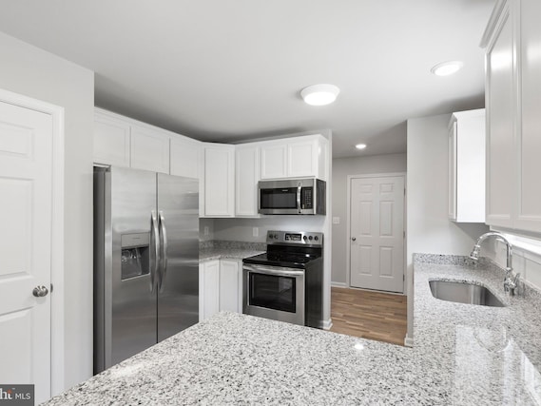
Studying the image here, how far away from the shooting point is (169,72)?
6.63 ft

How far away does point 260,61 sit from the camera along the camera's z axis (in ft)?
6.09

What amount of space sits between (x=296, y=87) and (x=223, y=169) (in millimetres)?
1637

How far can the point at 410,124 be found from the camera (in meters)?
2.94

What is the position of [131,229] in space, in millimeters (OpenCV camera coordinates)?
(-1017, 195, 2074)

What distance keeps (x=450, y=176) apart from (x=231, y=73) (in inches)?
81.5

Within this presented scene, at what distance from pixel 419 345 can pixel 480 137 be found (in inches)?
75.0

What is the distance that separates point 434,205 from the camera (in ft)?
9.14

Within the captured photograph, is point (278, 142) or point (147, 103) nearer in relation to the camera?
point (147, 103)

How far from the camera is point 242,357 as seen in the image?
925 millimetres

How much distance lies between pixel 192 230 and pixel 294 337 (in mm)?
1817

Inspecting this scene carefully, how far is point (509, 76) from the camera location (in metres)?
0.95

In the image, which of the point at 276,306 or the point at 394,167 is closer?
the point at 276,306

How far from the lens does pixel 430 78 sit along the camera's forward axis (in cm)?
205

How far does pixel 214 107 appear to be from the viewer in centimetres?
273

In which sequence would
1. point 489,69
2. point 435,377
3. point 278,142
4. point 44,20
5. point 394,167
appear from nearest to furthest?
point 435,377 < point 489,69 < point 44,20 < point 278,142 < point 394,167

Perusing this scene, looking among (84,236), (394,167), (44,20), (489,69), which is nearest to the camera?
(489,69)

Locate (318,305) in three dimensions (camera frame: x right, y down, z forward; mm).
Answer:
(541, 1164, 3185)

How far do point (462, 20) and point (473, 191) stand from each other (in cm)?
131

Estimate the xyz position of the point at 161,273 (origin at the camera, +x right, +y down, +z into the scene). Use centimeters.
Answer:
(-89, 57, 230)

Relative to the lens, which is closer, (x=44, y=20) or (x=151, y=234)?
(x=44, y=20)

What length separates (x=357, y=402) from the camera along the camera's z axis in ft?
2.27

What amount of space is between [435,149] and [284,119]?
1570 mm
